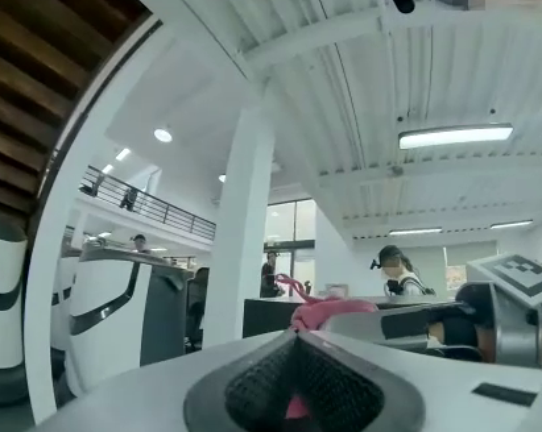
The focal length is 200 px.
Question: How far back from the lens is point (340,75)?
[A] 1.49 m
[B] 0.71 m
Answer: A

Question: Say the depth of point (356,202).
[A] 1.85 m
[B] 2.60 m
[C] 5.13 m
[D] 3.66 m
Answer: D

Question: How far apart, point to point, are point (239,224) and point (340,75)?
[A] 0.95 m
[B] 1.52 m
Answer: B

Question: what is distance of point (455,104) to the camera
[A] 0.82 m
[B] 1.37 m
Answer: B

